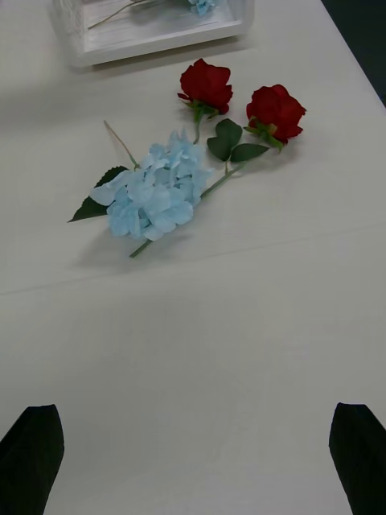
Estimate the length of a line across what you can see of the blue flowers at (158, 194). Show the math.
Real size ≈ 8.8 cm
Edges: (141, 164), (177, 225)
Size in pixels = √((177 − 141)² + (225 − 164)²) = 71 px
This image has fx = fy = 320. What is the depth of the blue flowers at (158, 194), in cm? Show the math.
Depth = focal length × real size / size in pixels = 320 × 8.8 / 71 = 39.7 cm
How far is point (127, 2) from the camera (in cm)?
70.8
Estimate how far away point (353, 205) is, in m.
0.442
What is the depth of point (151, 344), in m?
0.392
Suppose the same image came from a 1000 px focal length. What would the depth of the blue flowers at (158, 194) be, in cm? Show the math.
Depth = focal length × real size / size in pixels = 1000 × 8.8 / 71 = 123.9 cm
